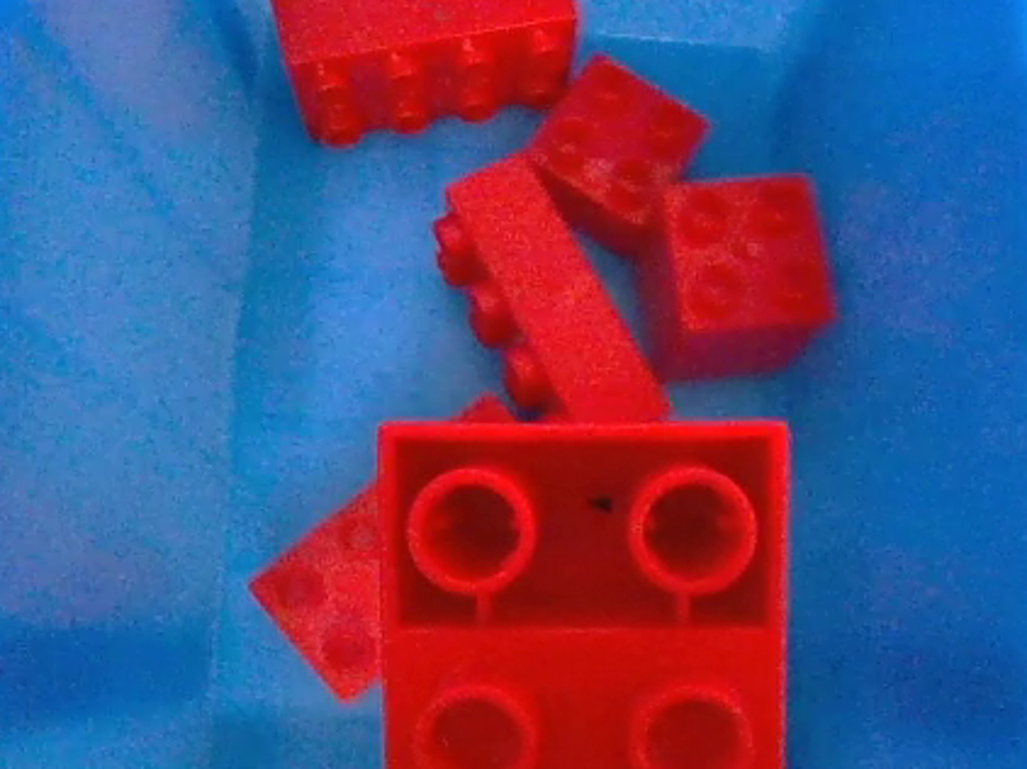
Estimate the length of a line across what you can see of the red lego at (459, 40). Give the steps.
Physical size ≈ 6.2 cm
Endpoints: (287, 69), (575, 21)
Size in pixels = √((575 - 287)² + (69 - 21)²) = 292 px
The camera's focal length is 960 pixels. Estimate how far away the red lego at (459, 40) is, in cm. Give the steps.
Distance = focal length · physical size / size in pixels = 960 · 6.2 / 292 = 20.4 cm
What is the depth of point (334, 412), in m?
0.217
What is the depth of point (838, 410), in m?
0.189
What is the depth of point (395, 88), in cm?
20.6
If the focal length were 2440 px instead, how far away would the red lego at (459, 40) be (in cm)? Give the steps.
Distance = focal length · physical size / size in pixels = 2440 · 6.2 / 292 = 51.8 cm
